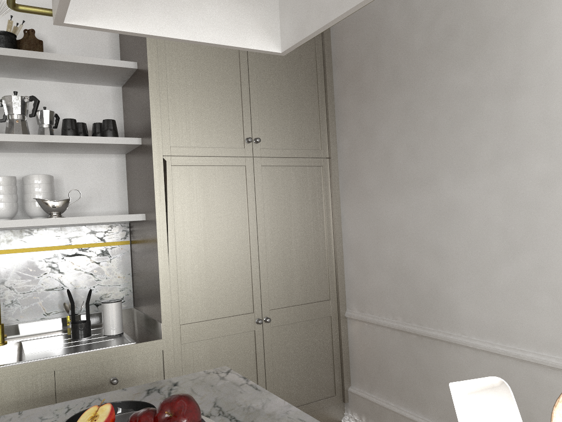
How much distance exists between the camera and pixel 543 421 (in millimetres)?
1764

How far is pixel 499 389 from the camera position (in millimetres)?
442

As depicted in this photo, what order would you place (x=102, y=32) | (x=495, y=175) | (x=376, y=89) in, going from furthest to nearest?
(x=102, y=32), (x=376, y=89), (x=495, y=175)

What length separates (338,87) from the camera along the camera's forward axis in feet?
8.91

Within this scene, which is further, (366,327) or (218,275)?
(366,327)

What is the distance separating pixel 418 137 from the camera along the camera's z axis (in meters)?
2.22

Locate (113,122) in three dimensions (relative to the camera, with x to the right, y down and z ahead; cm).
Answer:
(-82, -43, 238)

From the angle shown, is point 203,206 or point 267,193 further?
point 267,193

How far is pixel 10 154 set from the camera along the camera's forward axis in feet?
7.90

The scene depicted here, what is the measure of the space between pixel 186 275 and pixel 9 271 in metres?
0.88

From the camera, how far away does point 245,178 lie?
2.49 metres

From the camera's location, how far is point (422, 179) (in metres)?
2.21

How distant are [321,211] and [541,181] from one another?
122 centimetres

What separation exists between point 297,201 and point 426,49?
99 centimetres

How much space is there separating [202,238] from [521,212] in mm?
1394

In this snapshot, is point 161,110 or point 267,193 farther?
point 267,193

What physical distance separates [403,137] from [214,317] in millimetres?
1257

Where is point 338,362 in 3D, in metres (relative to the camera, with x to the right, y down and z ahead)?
(0.32, 0.85, 2.73)

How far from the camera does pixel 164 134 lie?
2.28 metres

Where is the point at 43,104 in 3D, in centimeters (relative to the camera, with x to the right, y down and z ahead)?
(-122, -54, 249)

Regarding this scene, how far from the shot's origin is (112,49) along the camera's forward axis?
8.78 feet

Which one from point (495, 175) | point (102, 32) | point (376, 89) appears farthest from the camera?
point (102, 32)

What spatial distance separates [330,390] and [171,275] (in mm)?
1136
